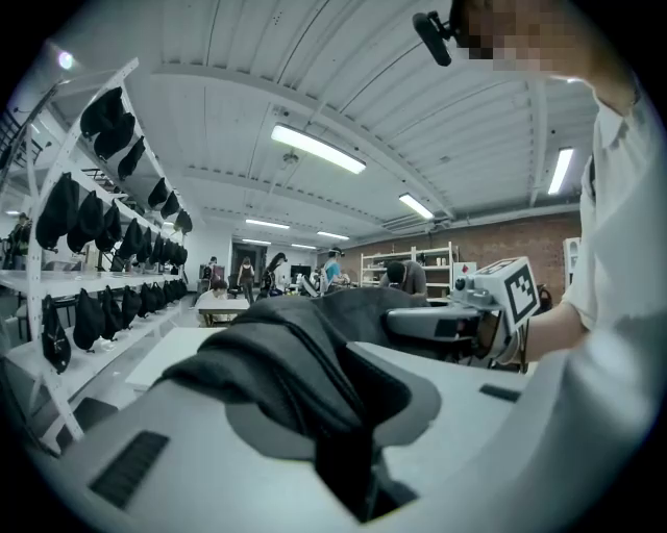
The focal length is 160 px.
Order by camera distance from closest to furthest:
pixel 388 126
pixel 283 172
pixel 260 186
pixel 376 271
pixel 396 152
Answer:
pixel 388 126
pixel 396 152
pixel 283 172
pixel 260 186
pixel 376 271

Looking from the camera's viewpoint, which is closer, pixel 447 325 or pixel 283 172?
pixel 447 325

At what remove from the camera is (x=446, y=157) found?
1754 millimetres

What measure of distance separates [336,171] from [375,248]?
9.834 ft

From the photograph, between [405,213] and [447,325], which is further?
[405,213]

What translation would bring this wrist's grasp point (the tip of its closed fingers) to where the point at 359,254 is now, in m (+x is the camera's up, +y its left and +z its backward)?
(0.437, -0.882, -5.180)

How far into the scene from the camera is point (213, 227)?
4.224 metres

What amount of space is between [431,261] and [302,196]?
357.3 cm

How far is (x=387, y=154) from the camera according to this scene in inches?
67.61

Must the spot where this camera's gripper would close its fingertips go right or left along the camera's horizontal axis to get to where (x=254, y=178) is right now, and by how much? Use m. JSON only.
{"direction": "left", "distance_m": 1.487}

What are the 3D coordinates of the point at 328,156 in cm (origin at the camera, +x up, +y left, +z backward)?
(128.5, 4.8, -162.8)

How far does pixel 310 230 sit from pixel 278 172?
2.955 meters

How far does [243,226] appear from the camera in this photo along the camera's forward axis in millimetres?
4568

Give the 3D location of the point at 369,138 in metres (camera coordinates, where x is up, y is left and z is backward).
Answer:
(1.512, -0.434, -1.544)

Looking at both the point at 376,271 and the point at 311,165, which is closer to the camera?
the point at 311,165

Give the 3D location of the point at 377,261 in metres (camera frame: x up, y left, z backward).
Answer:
(0.125, -1.422, -4.861)

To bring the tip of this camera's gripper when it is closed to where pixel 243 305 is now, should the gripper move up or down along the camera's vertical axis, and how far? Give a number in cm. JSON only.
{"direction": "down", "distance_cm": 50.5}

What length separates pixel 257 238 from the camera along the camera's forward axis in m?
4.894

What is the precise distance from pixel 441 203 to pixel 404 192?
815 mm

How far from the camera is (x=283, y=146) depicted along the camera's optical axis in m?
1.848

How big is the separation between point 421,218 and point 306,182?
118.53 inches

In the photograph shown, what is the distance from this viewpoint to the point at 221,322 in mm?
2029

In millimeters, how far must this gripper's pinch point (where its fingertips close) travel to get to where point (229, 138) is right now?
2711

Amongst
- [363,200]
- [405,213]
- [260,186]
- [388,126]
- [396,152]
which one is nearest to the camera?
[388,126]

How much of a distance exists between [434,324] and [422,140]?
8.046 ft

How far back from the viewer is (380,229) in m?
4.618

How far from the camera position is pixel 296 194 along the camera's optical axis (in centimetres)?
307.8
